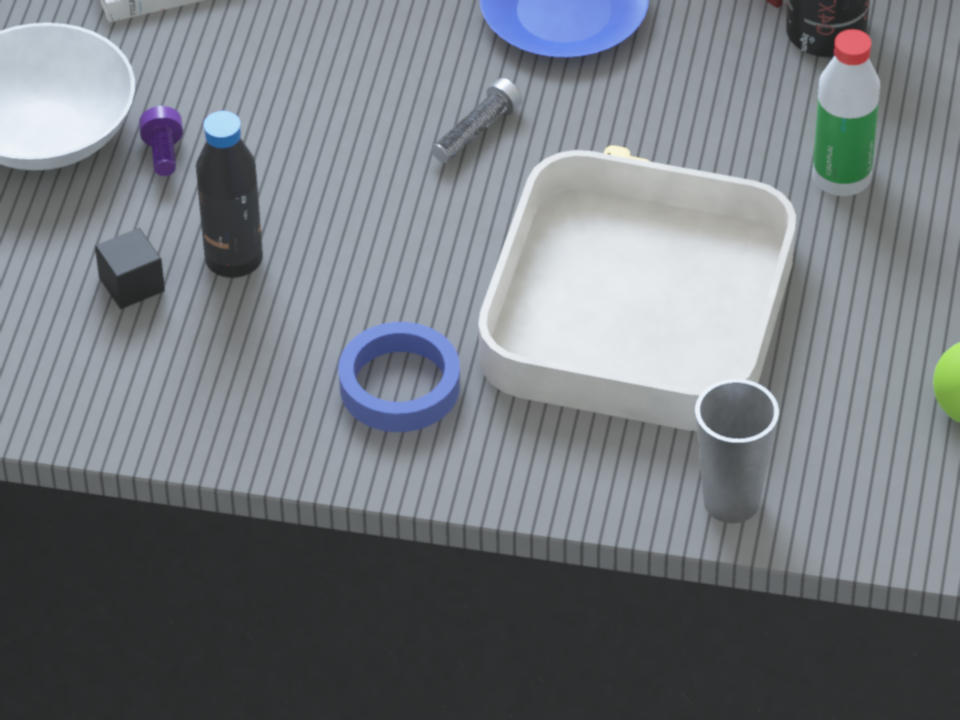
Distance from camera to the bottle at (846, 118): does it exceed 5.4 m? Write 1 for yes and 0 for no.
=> 0
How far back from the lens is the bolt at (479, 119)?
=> Around 3.37 m
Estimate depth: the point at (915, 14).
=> Around 3.49 m
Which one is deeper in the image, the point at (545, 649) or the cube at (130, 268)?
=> The point at (545, 649)
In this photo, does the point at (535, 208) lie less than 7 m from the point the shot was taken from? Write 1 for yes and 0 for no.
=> 1
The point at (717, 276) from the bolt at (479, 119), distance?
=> Around 0.27 m
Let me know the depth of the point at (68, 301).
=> Around 3.27 m
